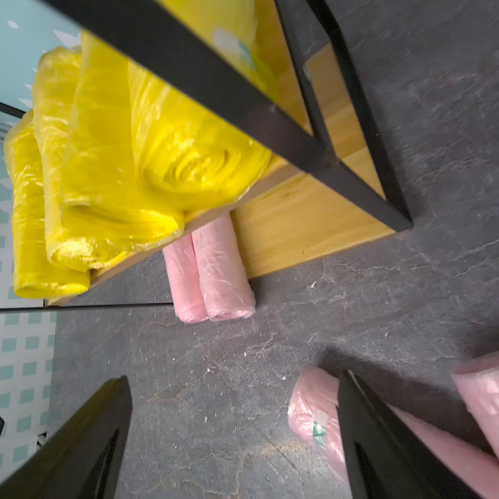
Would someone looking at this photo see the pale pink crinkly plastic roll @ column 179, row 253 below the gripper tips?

No.

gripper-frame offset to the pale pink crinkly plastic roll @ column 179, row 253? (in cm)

Left by 6.3 centimetres, down by 7.4 centimetres and forward by 23.1 centimetres.

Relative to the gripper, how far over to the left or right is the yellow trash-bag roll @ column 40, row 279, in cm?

Left by 12.7 centimetres.

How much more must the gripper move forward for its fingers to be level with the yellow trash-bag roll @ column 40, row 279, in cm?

~9.1 centimetres.

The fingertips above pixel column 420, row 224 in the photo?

No.

